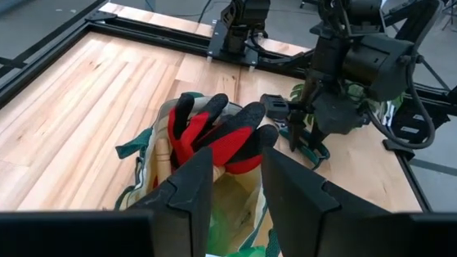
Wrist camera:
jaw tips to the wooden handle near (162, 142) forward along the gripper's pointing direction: 13.4 cm
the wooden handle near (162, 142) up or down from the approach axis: down
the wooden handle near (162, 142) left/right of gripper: left
